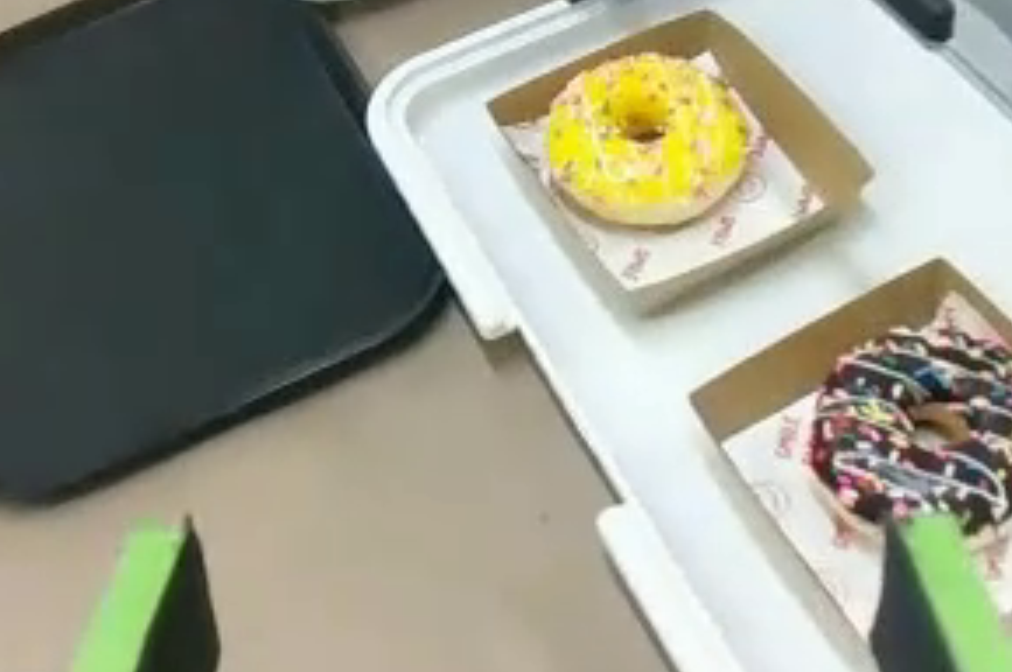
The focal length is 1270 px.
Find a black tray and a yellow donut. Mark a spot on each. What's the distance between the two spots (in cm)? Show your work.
Black tray: at (162, 236), depth ≈ 62.4 cm
Yellow donut: at (646, 131), depth ≈ 58.9 cm
Gap across the image ≈ 24.4 cm
Depth gap = 62.4 − 58.9 = 3.5 cm
Distance = √(gap across the image² + depth gap²) = √(24.4² + 3.5²) = 24.6 cm
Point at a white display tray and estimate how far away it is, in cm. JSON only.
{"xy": [971, 194], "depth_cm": 55.9}
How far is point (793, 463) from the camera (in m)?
0.469
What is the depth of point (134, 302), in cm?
59.6
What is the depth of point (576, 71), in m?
0.616
